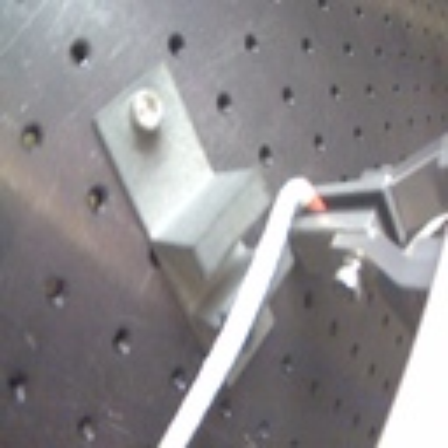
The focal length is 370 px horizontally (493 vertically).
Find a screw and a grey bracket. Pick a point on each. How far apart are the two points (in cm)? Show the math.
Screw: at (148, 106), depth ≈ 10.7 cm
Grey bracket: at (194, 218), depth ≈ 10.5 cm
Offset across the image ≈ 2.9 cm
Depth offset = 10.7 - 10.5 = 0.2 cm
Distance = √(offset across the image² + depth offset²) = √(2.9² + 0.2²) = 2.9 cm
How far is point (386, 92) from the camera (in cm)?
20.1
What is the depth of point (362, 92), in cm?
18.4
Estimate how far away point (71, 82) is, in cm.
9.8
